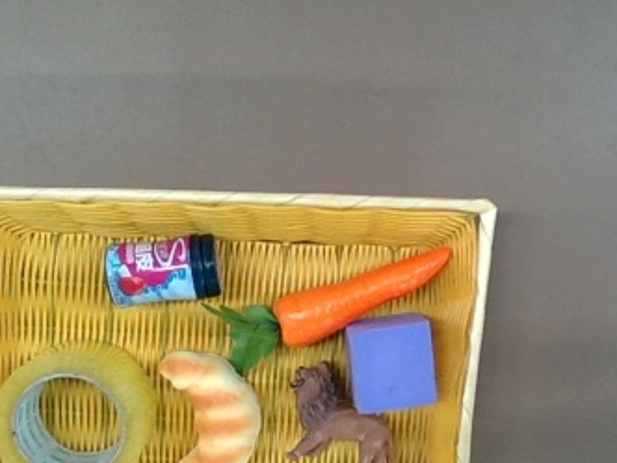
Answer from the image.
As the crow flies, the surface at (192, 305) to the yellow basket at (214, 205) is 4.8 inches.
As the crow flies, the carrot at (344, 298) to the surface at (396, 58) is 7.4 inches.
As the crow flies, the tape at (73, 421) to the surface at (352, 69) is 13.9 inches.
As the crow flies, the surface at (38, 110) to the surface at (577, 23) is 16.4 inches.
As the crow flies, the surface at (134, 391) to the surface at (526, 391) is 12.2 inches.
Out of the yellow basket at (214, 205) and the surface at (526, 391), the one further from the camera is the surface at (526, 391).
